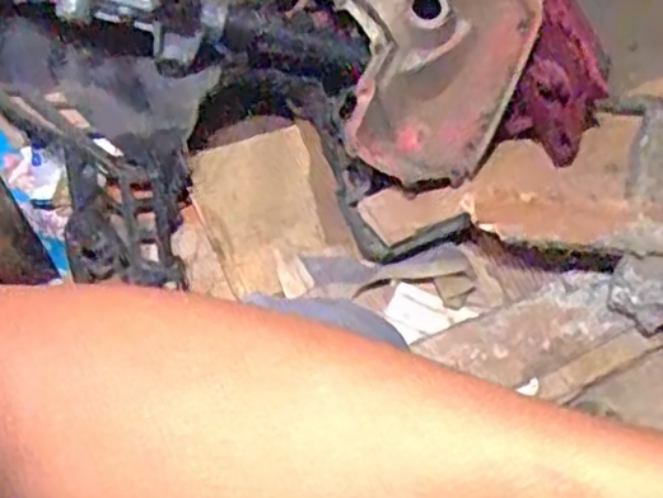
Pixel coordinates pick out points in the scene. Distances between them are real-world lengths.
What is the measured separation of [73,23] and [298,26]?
0.259 metres

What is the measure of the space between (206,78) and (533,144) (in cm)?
38.8

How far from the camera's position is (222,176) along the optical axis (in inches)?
35.43

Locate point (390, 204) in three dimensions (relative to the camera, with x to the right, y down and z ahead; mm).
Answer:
(68, -52, 989)

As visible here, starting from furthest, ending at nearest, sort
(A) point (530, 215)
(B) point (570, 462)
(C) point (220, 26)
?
(C) point (220, 26) → (A) point (530, 215) → (B) point (570, 462)

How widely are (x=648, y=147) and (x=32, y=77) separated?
0.696m

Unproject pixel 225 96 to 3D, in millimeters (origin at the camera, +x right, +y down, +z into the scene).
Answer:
(-124, -179, 977)

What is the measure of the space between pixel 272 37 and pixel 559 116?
0.344m

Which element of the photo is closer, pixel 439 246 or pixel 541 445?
pixel 541 445

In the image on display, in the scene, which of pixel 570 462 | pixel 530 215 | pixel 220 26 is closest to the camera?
pixel 570 462

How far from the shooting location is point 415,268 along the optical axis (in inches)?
36.63

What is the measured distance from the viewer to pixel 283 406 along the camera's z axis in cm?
24.5

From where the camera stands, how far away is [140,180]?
91.8 cm

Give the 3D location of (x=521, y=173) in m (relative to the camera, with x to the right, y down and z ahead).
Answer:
(0.222, -0.089, 1.006)

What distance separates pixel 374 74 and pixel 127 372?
73.8cm

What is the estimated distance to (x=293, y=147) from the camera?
0.926 metres

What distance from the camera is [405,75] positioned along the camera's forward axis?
0.951 m

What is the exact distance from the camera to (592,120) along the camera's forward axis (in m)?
1.005

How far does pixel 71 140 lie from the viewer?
0.909m

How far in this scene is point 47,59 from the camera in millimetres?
903

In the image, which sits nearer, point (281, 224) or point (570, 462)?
point (570, 462)

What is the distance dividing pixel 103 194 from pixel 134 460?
71.0 cm
